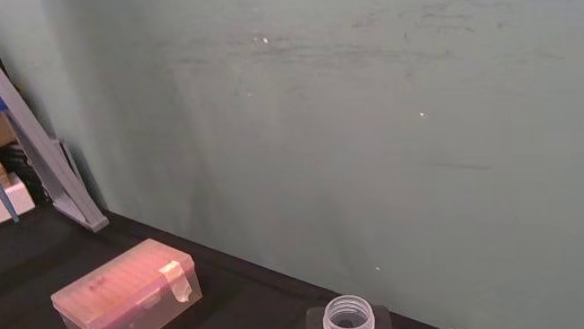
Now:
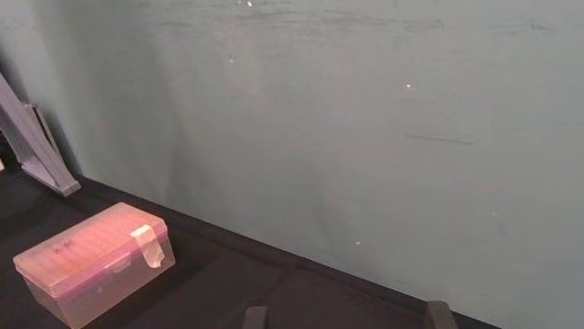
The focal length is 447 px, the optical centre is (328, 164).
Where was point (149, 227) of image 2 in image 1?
[177, 263]
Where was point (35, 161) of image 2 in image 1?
[65, 197]
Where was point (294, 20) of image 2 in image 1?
[308, 55]
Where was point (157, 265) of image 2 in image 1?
[185, 299]
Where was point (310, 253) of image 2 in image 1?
[330, 280]
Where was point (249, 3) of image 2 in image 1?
[264, 40]
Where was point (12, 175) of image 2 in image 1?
[43, 212]
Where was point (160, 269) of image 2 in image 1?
[188, 303]
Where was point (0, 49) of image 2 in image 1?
[29, 88]
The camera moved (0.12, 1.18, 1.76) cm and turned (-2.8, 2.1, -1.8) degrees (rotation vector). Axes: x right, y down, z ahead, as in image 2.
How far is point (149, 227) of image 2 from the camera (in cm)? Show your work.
In image 1: (177, 263)
Lens distortion: small
Corrected for the turn = (177, 263) rotated by (2.8, -2.1, 1.8) degrees = (157, 236)
Parallax in y = 236 − 227 = 9 px, too small to triangulate
Depth ≈ 43.1 cm
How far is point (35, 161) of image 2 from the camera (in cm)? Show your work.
In image 1: (65, 197)
Lens distortion: small
Corrected for the turn = (65, 197) rotated by (2.8, -2.1, 1.8) degrees = (42, 167)
Parallax in x = 42 − 35 = 7 px, too small to triangulate
Depth ≈ 66.4 cm
